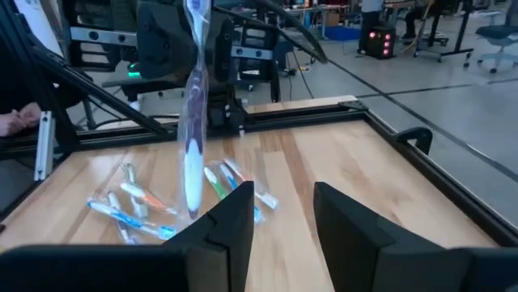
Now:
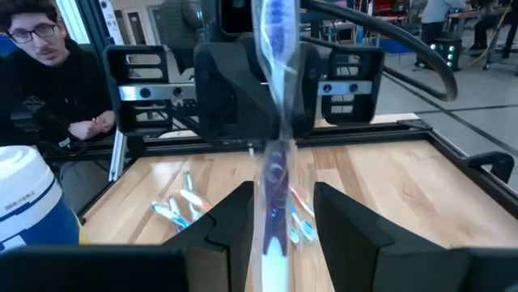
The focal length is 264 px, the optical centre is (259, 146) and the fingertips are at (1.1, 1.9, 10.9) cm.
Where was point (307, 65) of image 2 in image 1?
[222, 30]
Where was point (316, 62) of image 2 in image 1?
[230, 29]
